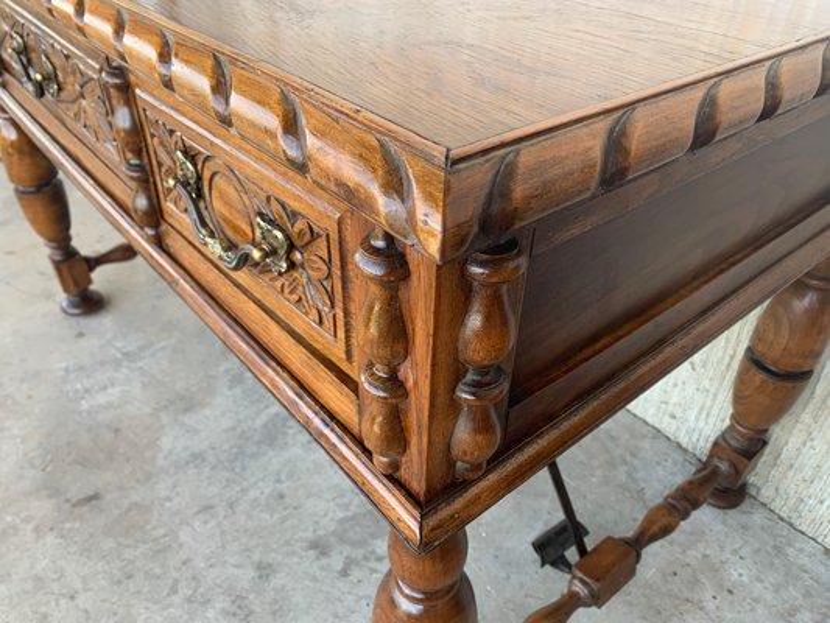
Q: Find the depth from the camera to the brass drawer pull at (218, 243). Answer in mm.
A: 754 mm.
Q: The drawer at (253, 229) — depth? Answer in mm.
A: 741 mm.
